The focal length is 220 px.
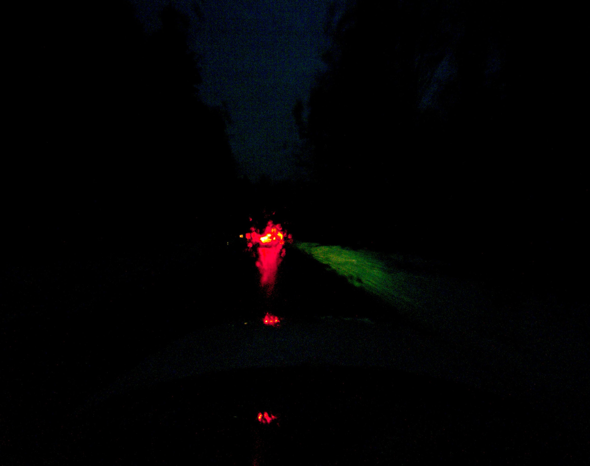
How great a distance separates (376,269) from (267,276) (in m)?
3.97

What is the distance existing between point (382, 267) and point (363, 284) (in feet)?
8.30

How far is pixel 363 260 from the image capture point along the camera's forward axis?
10.5 metres

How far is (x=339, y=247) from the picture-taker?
15.4m

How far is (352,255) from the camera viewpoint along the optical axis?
1202 cm

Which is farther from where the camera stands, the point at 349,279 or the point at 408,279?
the point at 349,279

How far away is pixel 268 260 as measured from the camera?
39.9ft

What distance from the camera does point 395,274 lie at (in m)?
7.01

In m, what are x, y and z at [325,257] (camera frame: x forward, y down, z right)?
(12.71, 1.46, 1.49)

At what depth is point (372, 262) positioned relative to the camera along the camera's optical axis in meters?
9.73

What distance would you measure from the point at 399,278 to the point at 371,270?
157 centimetres

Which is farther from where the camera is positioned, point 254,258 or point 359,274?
point 254,258

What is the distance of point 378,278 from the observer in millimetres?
7004

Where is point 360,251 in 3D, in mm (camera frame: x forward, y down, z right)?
(12614, 1148, 3530)

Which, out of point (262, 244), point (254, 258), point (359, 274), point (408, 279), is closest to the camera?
point (408, 279)

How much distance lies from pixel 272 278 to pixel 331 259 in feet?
16.4

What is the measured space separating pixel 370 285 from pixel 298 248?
14520mm

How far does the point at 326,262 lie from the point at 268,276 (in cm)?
382

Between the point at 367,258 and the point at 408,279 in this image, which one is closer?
the point at 408,279

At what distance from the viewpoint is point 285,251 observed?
680 inches

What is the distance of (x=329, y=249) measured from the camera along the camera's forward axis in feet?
49.9

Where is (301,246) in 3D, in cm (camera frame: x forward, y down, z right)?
(2199, 142, 25)

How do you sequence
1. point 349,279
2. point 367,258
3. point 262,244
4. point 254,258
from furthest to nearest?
1. point 262,244
2. point 254,258
3. point 367,258
4. point 349,279
